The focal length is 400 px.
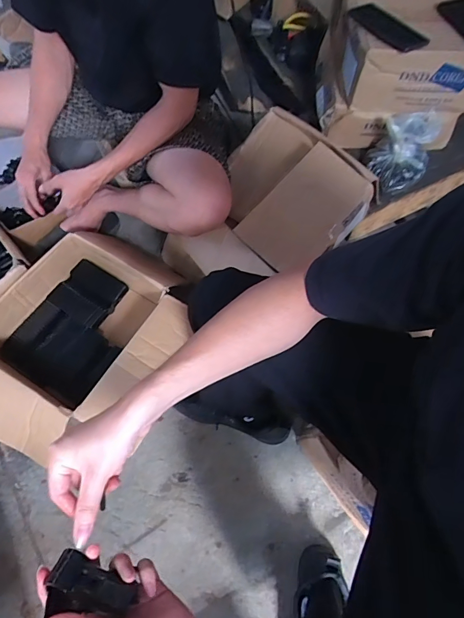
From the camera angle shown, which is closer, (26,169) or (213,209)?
(213,209)

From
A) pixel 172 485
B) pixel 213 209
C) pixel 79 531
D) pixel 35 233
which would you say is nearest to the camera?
pixel 79 531

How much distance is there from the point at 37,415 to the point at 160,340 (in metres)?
0.272

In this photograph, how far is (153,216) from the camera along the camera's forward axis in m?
0.837

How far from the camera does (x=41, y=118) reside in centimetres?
95.1

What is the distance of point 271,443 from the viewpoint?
87.0cm

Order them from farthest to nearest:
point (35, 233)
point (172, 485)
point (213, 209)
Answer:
1. point (35, 233)
2. point (172, 485)
3. point (213, 209)

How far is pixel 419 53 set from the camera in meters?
0.827

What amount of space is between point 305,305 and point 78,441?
0.265 metres

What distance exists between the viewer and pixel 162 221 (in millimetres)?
823

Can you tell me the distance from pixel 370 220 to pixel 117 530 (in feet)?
2.980

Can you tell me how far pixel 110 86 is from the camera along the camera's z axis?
832 mm

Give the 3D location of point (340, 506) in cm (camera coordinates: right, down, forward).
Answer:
(22.7, 41.6, 83.5)

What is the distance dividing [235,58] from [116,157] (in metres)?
0.597

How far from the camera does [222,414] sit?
2.546 ft

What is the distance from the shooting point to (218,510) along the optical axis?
0.810 meters

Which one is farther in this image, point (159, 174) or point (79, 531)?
point (159, 174)

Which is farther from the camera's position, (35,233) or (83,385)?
(35,233)

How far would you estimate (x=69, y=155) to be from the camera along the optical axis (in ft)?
3.741

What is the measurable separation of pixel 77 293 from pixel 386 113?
85.1 centimetres

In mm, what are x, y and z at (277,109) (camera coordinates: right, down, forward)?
(106, -462, 919)

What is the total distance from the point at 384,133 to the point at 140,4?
0.622 metres

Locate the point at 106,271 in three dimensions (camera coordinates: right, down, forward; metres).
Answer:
(-0.315, -0.093, 0.991)
